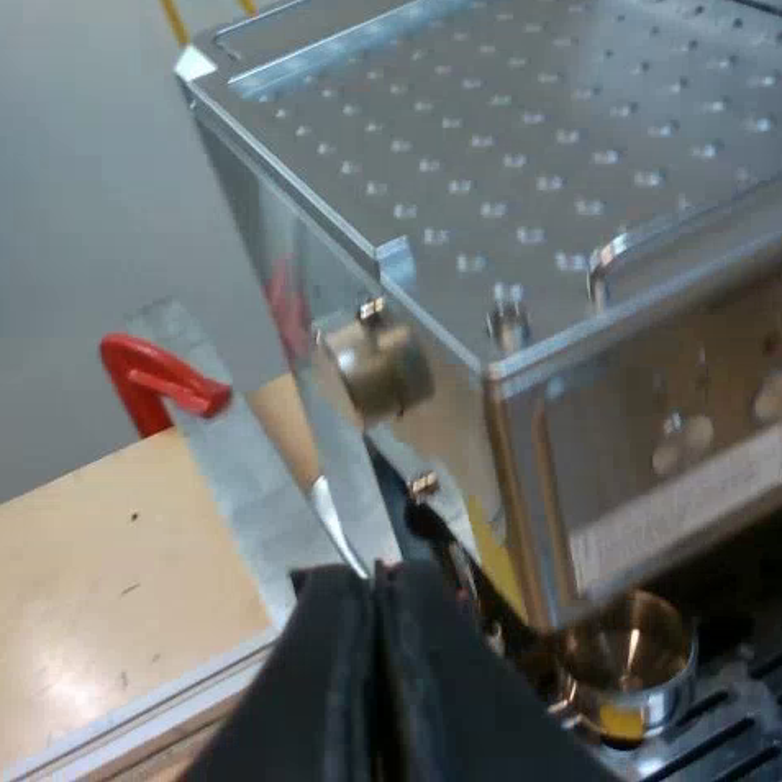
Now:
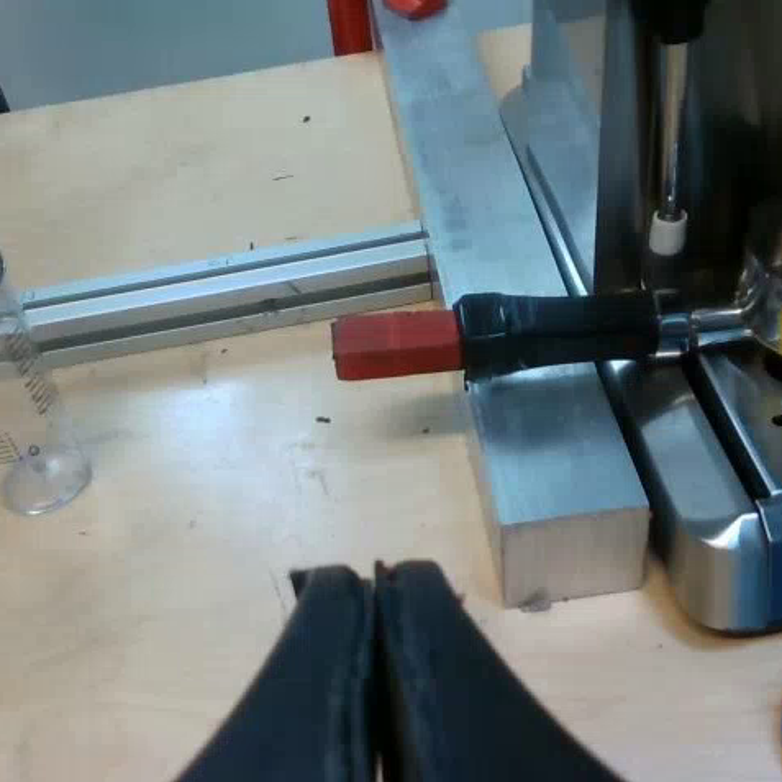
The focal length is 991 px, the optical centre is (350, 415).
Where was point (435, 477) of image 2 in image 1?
out of view
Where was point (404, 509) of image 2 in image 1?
out of view
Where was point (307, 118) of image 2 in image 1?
[135, 516]
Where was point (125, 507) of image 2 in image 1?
out of view
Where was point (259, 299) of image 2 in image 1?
[148, 752]
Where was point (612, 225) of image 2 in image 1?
hidden
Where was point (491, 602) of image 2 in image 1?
out of view
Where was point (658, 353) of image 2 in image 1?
hidden
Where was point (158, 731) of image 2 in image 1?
out of view
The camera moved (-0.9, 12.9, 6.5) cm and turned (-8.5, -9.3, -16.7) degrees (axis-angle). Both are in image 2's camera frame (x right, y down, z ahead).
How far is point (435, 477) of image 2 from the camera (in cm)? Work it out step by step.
Match in image 1: out of view, so can't triangulate
Depth ≈ 42.0 cm
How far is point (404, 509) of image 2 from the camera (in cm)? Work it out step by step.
Match in image 1: out of view, so can't triangulate
Depth ≈ 41.1 cm
